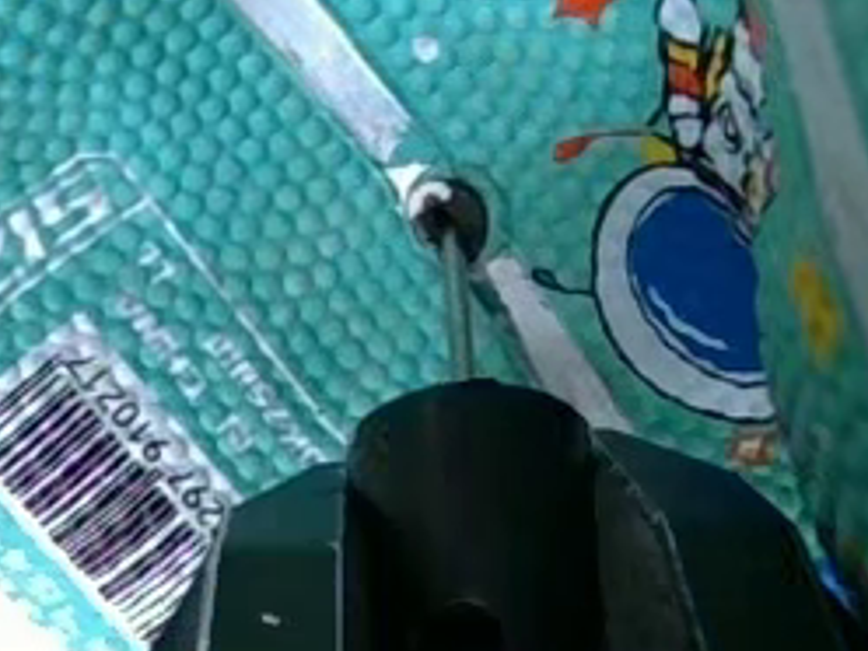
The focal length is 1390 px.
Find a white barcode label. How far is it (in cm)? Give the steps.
Position in the image: (71, 442)
Opposite edges: (44, 534), (167, 416)
Span in the image = √((167 - 44)² + (534 - 416)²) = 170 px
True span ≈ 1.5 cm
Depth = focal length × true span / span in the image = 1390 × 1.5 / 170 = 12.3 cm
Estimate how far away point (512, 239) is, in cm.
11.3
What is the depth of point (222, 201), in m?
0.109
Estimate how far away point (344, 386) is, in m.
0.115
